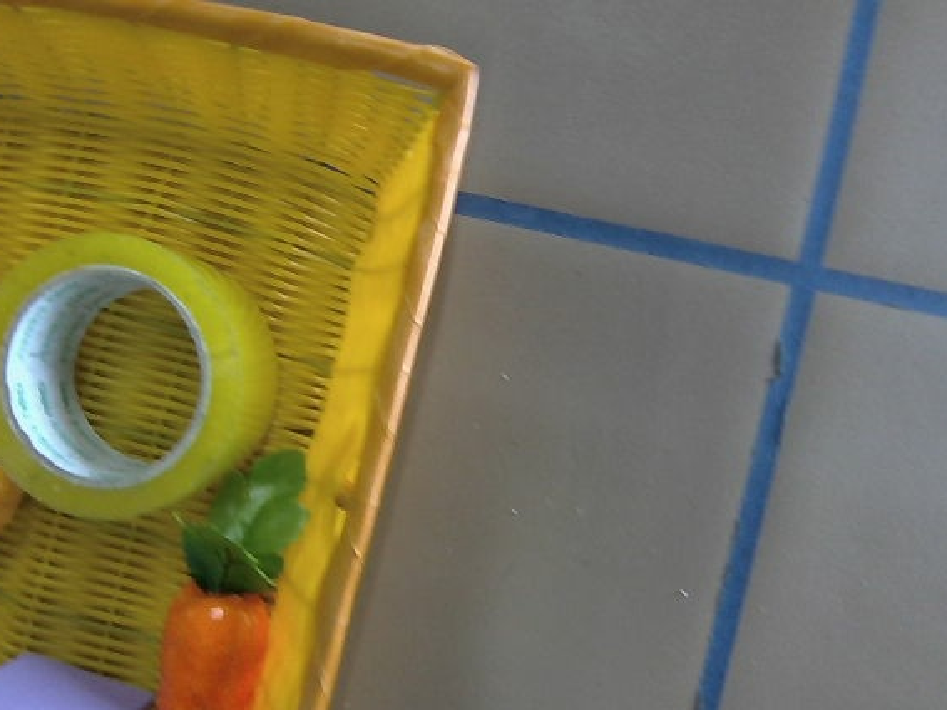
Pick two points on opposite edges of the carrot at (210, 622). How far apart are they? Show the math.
Physical size ≈ 4.0 cm
Edges: (168, 611), (268, 638)
Size in the image = √((268 - 168)² + (638 - 611)²) = 104 px
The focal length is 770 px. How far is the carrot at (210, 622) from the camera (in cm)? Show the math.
Distance from the camera = focal length · physical size / size in the image = 770 · 4.0 / 104 = 29.6 cm
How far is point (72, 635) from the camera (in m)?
0.340
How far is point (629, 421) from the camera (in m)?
0.328
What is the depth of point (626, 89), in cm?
33.1
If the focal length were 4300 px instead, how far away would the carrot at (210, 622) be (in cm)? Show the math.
Distance from the camera = focal length · physical size / size in the image = 4300 · 4.0 / 104 = 165.4 cm
